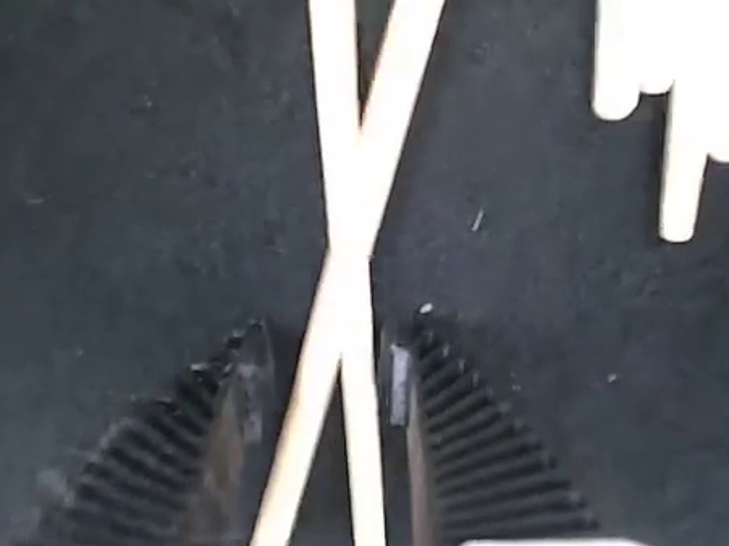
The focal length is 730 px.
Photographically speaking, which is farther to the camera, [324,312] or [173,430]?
[324,312]

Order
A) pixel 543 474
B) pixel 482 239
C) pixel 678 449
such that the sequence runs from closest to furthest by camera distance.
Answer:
pixel 543 474, pixel 482 239, pixel 678 449

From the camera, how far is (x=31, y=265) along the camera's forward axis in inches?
4.53

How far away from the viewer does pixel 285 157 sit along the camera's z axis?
110 millimetres

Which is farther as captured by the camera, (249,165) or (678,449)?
(678,449)

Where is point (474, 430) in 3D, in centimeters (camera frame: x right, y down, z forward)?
(1.5, 2.2, 10.3)

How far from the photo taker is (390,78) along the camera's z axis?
0.106m

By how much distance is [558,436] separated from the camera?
14.0 cm

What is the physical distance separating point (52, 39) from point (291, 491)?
0.088m

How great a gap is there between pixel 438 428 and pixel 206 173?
51 millimetres

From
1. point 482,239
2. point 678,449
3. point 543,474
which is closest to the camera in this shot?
point 543,474

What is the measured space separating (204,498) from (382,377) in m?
0.041

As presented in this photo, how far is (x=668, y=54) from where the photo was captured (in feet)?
0.351

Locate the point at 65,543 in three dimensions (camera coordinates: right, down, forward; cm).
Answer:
(-3.4, 3.1, 8.3)

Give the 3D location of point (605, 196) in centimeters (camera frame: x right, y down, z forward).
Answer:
(3.8, -1.2, 11.8)

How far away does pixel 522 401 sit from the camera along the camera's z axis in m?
0.135

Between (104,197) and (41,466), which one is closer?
(104,197)

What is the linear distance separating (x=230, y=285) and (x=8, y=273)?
0.035 meters

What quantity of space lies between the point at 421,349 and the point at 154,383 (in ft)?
0.152

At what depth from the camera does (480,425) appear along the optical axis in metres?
0.104

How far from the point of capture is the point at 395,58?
105mm

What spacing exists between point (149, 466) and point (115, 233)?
3.8 cm

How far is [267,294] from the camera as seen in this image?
0.121 meters
